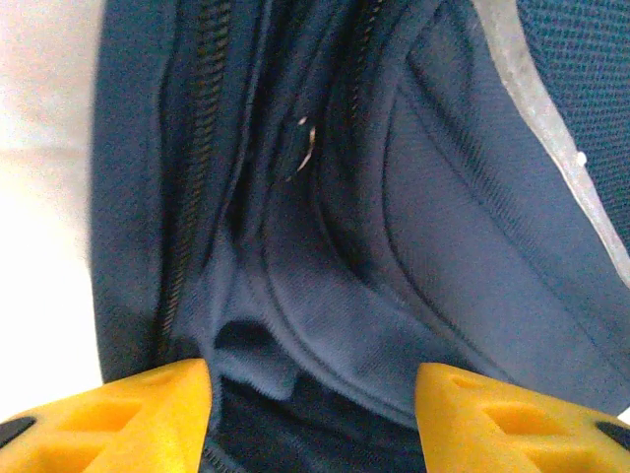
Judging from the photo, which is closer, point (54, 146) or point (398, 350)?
point (54, 146)

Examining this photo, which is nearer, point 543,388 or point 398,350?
point 398,350

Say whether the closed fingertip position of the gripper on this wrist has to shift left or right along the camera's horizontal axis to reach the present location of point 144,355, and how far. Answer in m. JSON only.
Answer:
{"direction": "left", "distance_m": 0.040}

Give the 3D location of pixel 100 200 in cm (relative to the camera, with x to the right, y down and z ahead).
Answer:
(-4.4, -0.8, 8.1)

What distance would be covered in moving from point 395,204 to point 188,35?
0.196 feet

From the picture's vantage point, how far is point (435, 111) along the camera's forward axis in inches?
3.63

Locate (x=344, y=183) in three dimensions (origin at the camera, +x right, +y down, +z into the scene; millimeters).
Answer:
(9, -14, 97)

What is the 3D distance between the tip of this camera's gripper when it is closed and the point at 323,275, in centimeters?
2.9

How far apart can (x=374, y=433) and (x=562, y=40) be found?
132mm

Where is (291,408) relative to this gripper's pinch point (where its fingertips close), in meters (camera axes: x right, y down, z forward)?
(-0.006, 0.021, 0.033)

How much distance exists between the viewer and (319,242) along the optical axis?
10.7 centimetres

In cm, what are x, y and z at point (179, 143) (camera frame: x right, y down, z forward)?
(-2.6, -1.9, 7.8)

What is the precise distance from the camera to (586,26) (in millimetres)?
93

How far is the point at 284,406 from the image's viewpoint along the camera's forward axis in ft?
0.413

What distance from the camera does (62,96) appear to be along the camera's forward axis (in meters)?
0.090

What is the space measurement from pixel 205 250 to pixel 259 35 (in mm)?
46

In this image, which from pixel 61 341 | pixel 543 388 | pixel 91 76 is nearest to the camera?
pixel 91 76

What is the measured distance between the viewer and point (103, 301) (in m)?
0.087

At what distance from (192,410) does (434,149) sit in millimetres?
83

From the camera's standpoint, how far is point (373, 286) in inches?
4.52

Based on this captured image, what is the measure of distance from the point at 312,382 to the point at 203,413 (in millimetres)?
45

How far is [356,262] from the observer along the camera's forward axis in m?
0.110

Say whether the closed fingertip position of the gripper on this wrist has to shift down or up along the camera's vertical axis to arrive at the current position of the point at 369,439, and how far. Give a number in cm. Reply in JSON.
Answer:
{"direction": "down", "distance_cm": 3.8}

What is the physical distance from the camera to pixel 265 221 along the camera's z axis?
98 millimetres

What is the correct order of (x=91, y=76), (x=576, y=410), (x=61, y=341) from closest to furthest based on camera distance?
1. (x=576, y=410)
2. (x=91, y=76)
3. (x=61, y=341)
